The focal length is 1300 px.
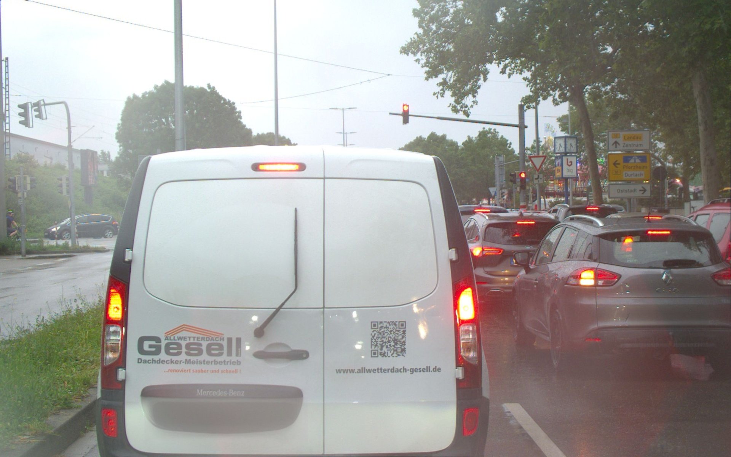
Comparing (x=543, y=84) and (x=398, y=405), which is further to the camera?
(x=543, y=84)

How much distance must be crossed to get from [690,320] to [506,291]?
627cm

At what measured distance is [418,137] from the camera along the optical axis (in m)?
5.45

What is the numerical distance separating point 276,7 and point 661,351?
689cm

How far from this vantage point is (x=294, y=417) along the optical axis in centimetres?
542

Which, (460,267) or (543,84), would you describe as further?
(543,84)

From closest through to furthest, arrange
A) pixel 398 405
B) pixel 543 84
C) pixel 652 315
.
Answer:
pixel 398 405 → pixel 652 315 → pixel 543 84

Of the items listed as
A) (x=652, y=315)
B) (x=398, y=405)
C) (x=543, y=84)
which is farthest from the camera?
(x=543, y=84)

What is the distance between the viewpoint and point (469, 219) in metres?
5.52

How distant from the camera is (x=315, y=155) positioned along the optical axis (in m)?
5.53

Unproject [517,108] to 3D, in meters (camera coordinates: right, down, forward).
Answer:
(5.23, -3.88, 44.10)

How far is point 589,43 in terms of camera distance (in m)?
35.9

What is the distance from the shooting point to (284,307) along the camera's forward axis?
5.48m

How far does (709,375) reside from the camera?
11.3 m

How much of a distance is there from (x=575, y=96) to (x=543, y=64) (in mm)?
7449

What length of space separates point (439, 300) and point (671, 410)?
630 cm

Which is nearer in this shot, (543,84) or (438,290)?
(438,290)

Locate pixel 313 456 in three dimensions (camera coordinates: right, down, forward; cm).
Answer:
(-21, 97, 546)

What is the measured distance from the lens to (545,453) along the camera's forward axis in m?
5.43

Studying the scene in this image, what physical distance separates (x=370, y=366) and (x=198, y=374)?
72 cm

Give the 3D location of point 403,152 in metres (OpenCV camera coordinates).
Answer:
(0.17, -0.30, 5.54)

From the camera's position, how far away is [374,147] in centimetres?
552

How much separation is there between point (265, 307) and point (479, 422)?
103 cm
